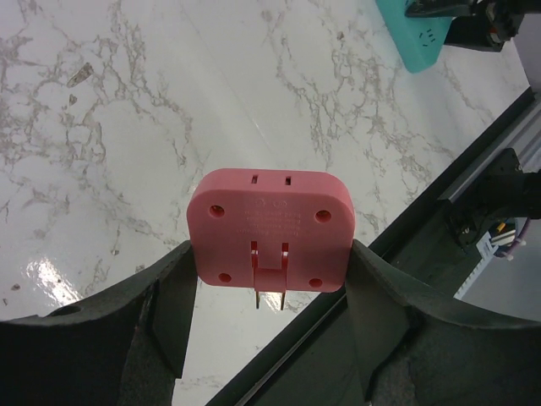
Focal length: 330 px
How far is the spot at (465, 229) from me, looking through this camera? That's 46.2 cm.
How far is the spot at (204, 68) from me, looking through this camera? That's 31.5 cm.
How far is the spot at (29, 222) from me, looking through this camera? That's 24.9 cm.
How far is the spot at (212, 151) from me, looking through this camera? That's 31.6 cm.
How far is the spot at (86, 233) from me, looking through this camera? That's 26.6 cm.
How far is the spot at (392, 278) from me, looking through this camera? That's 9.3 cm.
